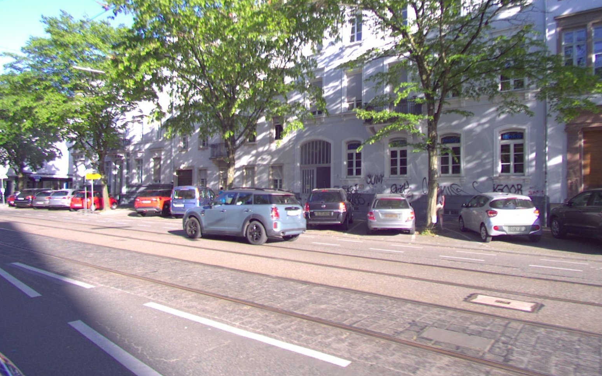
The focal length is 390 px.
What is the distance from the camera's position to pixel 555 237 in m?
12.7

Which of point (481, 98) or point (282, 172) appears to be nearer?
point (481, 98)

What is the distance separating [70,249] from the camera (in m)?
9.98

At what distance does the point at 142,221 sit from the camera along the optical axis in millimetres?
22652

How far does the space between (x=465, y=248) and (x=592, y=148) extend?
8340mm

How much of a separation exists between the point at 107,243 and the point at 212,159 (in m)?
18.0

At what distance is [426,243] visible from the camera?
12.2 metres

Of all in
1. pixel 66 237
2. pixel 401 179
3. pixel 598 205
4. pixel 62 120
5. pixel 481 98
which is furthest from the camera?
pixel 62 120

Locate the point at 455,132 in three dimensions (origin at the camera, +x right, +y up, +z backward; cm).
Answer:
(726, 254, -1795)

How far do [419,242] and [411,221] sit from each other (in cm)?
109

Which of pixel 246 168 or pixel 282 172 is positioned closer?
pixel 282 172

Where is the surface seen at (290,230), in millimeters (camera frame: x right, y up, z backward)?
(-269, -1083, -10280)

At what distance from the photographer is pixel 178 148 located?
3145 cm

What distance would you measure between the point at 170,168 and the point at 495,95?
80.5 feet

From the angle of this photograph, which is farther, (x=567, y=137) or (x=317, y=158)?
(x=317, y=158)

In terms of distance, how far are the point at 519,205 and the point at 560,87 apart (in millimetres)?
4088

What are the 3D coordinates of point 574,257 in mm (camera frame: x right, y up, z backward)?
(6961, -1705, -9652)

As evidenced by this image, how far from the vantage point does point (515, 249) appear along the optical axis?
10.8 m

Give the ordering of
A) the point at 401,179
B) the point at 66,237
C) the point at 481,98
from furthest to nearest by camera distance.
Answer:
the point at 401,179
the point at 481,98
the point at 66,237

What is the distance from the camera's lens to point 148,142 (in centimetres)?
3422

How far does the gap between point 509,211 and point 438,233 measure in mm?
2666

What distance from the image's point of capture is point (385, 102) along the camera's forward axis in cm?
2022

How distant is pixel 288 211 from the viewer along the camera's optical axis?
34.0 ft
